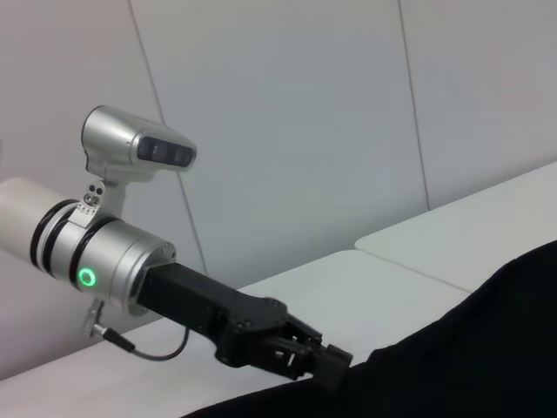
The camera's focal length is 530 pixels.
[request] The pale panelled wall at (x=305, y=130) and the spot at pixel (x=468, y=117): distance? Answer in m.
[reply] It comes to 0.30 metres.
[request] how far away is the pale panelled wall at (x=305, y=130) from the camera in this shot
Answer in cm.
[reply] Maybe 80 centimetres.
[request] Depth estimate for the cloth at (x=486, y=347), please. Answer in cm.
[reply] Close to 46 centimetres.
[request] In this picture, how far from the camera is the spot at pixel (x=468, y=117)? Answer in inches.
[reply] I'd estimate 35 inches.
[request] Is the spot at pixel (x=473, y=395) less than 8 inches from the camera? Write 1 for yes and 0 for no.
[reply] 0
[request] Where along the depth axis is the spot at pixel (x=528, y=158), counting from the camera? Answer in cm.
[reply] Estimated at 96 centimetres.
